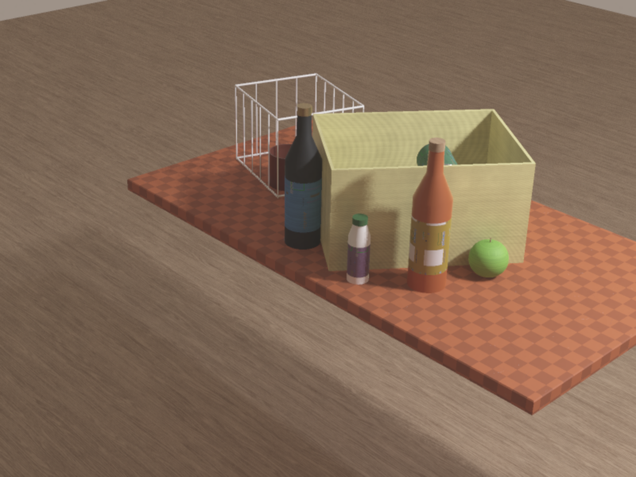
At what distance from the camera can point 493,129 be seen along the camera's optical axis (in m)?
2.299

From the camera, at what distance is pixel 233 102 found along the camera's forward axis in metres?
5.161

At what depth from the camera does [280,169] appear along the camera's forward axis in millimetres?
2408

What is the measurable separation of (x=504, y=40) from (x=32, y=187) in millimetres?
3104

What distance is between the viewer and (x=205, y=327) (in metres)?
3.337

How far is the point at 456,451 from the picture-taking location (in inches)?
110.84

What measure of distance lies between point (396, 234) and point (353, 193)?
12.9 cm

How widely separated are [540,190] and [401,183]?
2.407 metres

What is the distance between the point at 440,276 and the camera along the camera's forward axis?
6.626 ft

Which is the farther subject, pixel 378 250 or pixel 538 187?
pixel 538 187

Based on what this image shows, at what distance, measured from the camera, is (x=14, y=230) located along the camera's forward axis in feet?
12.811

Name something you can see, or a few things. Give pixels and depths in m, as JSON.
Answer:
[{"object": "bottle", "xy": [303, 186], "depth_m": 2.110}]

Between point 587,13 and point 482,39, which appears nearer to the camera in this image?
point 482,39

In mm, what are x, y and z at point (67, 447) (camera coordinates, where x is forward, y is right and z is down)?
(2795, -665, 557)

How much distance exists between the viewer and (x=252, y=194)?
7.907ft

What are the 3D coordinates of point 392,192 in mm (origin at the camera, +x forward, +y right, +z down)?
(2034, 144, -88)

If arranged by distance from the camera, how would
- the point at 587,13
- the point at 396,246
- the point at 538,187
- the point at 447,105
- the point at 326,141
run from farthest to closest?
the point at 587,13 > the point at 447,105 > the point at 538,187 > the point at 326,141 > the point at 396,246

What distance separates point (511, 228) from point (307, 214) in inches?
16.21
